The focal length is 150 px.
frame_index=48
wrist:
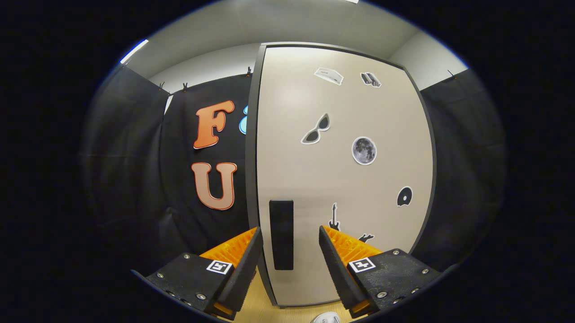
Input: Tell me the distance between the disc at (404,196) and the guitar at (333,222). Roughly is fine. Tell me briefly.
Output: Approximately 143 millimetres.
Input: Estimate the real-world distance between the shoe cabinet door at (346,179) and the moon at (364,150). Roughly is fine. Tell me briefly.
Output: That's roughly 56 millimetres.
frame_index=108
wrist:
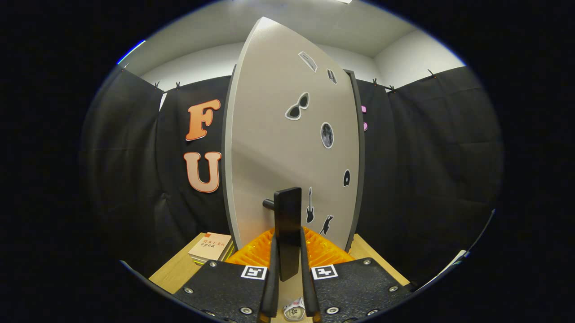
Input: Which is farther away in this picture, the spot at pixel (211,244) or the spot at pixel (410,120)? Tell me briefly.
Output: Looks like the spot at pixel (410,120).
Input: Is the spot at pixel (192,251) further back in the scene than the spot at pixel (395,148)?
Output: No
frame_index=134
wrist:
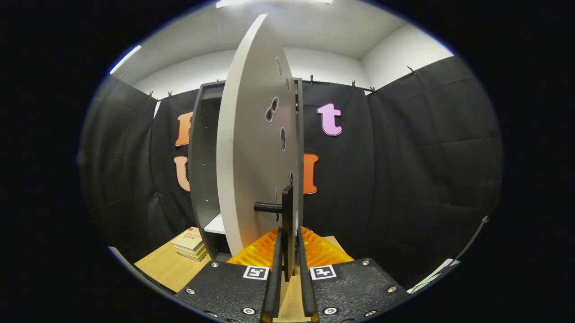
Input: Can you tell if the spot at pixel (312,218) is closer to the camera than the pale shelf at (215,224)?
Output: No
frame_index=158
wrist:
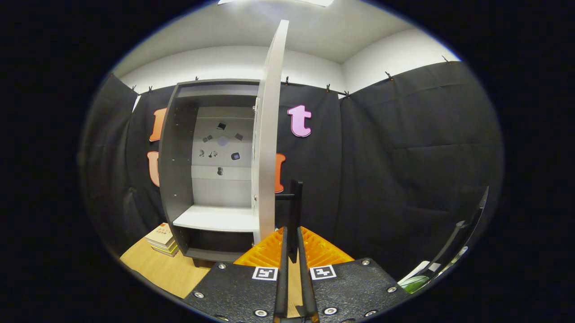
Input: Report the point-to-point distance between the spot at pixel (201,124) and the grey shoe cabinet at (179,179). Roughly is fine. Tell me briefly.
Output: Straight line: 361 millimetres.
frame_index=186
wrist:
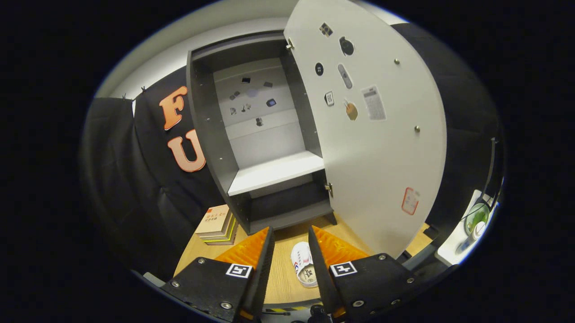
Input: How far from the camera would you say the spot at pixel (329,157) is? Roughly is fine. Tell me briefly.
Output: Approximately 428 millimetres.
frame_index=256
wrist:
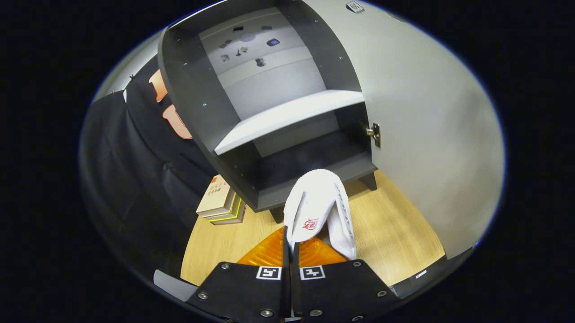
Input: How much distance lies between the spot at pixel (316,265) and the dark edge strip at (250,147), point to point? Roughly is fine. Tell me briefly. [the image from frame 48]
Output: My estimate is 245 millimetres.
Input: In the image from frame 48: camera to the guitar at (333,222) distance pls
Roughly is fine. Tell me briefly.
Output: The depth is 196 millimetres.
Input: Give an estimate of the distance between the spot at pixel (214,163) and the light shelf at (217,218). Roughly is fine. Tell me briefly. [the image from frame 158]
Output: Estimated: 338 millimetres.
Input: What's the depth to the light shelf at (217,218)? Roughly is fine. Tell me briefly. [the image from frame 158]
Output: I'd say 535 millimetres.
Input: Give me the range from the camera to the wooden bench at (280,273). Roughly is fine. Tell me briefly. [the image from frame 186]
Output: The depth is 382 millimetres.
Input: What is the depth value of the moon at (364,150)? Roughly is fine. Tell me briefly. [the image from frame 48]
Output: Around 198 millimetres.
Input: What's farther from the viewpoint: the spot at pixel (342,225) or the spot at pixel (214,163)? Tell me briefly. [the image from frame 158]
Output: The spot at pixel (342,225), it's more distant.
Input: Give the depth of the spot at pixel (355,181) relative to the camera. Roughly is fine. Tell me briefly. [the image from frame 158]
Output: It's 1090 millimetres away.
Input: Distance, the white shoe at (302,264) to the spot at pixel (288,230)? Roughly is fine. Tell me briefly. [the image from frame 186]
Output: They're about 249 millimetres apart.
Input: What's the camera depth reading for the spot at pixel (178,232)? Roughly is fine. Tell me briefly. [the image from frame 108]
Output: 787 millimetres.
